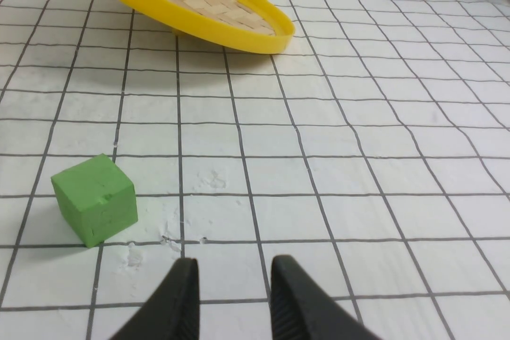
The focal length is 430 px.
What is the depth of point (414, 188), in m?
0.31
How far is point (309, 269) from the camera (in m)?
0.25
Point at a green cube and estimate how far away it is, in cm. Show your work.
Location: (93, 187)
Endpoints: (80, 164), (115, 234)
Span in pixels = sqrt((115 - 80)^2 + (234 - 164)^2) = 78 px
True span: about 4.6 cm
Distance from the camera = focal length * true span / span in pixels = 430 * 4.6 / 78 = 25.4 cm
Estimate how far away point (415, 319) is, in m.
0.23
